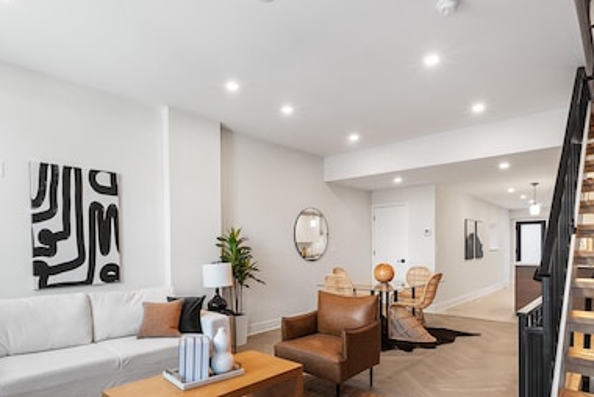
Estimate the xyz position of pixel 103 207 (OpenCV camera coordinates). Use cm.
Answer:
(-200, 11, 382)

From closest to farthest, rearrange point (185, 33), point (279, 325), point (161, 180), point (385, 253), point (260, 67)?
point (185, 33) → point (260, 67) → point (161, 180) → point (279, 325) → point (385, 253)

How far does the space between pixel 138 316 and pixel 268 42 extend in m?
2.68

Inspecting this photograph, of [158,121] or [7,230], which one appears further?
[158,121]

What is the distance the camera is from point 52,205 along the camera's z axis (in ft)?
11.4

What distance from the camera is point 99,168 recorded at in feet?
12.7

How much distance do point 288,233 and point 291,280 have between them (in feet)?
2.48

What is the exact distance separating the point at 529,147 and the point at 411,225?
287cm

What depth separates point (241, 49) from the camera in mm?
3204

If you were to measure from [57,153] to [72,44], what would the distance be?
1.08 metres

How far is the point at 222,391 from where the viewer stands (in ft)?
6.90

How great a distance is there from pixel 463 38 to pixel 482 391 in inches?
115

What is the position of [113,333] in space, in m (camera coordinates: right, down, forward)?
(-1.69, 1.25, 3.26)

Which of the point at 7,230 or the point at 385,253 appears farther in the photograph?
the point at 385,253

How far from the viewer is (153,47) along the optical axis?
3167mm

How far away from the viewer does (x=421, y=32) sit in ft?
9.89

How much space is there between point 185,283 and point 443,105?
3621mm

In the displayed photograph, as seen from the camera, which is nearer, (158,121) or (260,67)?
(260,67)

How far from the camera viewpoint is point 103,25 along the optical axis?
113 inches

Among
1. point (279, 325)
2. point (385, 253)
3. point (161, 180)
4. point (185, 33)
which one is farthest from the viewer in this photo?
point (385, 253)

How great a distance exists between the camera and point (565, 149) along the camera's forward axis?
107 inches

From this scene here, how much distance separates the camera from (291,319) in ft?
11.0

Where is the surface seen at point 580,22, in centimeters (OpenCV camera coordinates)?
(204, -124, 298)
